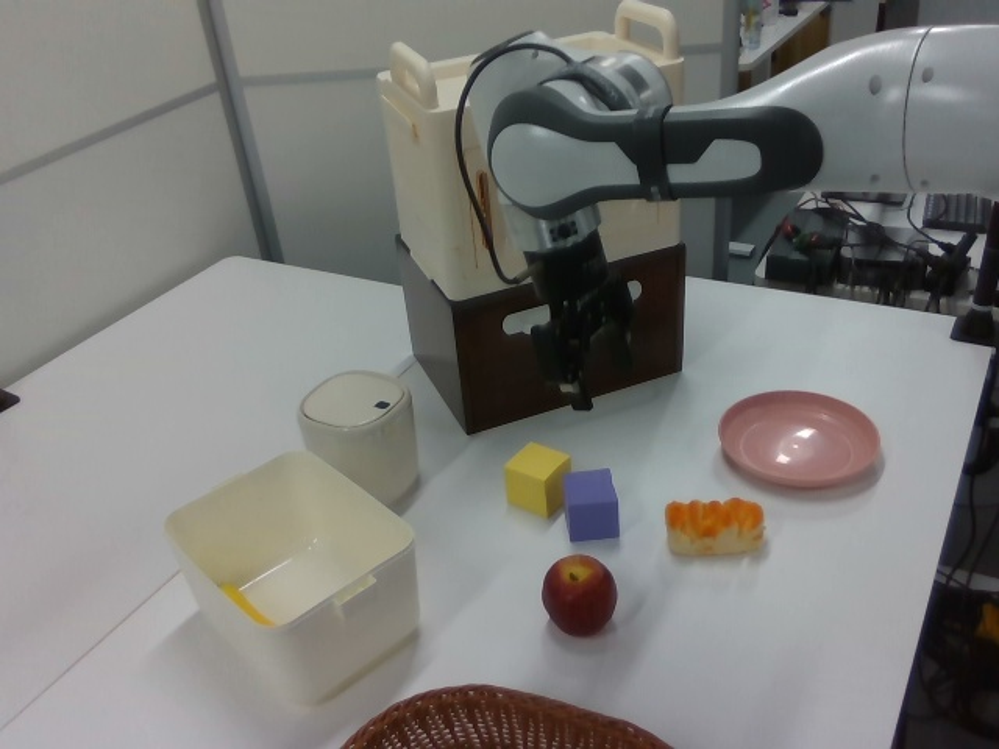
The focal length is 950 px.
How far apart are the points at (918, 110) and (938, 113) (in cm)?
1.2
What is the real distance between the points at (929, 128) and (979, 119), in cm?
2.9
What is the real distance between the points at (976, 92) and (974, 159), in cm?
4.1
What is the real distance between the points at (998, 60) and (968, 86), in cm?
2.2
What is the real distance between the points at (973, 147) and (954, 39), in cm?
7.1
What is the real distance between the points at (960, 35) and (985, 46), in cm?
2.1
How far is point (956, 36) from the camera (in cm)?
60.6
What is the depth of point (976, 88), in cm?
58.6
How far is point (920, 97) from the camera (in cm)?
60.4
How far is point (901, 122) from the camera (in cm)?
61.4
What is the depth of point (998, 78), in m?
0.580
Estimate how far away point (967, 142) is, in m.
0.597
